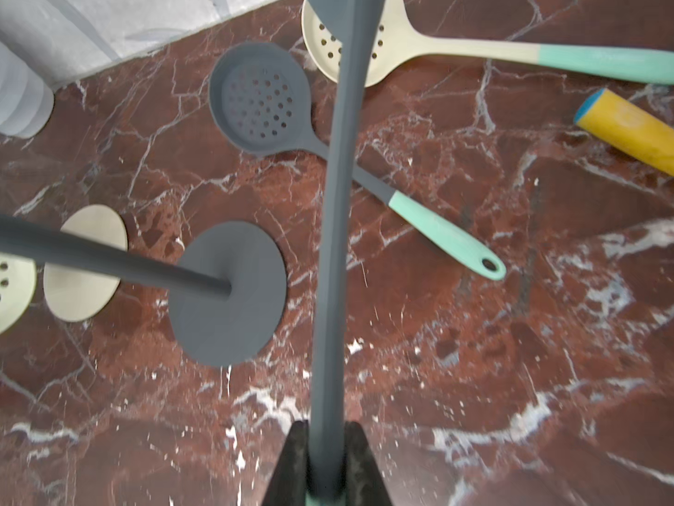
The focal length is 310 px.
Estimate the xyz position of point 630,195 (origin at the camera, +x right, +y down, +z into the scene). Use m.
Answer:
(0.218, -0.040, 0.244)

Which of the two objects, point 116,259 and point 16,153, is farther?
point 16,153

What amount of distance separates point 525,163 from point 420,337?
0.529ft

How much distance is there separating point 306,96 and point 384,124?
87 millimetres

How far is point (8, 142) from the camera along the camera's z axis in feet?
1.618

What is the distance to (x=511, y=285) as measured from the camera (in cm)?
25.2

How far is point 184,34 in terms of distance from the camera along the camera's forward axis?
0.436m

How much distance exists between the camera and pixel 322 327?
78mm

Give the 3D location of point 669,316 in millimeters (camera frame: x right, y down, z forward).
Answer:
(225, 40, 222)

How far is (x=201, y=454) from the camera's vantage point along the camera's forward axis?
28.9 cm

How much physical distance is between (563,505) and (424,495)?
0.293ft

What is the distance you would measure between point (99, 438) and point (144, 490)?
7.7cm

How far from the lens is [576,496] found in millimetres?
214

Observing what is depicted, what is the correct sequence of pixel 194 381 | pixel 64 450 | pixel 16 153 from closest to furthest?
1. pixel 194 381
2. pixel 64 450
3. pixel 16 153

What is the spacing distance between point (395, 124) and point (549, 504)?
0.303 m

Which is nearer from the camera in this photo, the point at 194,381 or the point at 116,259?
the point at 116,259

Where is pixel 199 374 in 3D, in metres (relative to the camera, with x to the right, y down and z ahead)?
(-0.139, 0.113, 0.307)

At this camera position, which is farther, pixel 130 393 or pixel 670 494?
pixel 130 393

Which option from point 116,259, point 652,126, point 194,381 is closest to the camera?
point 116,259

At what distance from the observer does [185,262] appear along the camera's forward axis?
337 millimetres

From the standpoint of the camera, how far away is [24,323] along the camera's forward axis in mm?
392

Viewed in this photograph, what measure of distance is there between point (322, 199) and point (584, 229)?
0.708ft

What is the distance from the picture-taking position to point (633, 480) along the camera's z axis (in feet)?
0.684
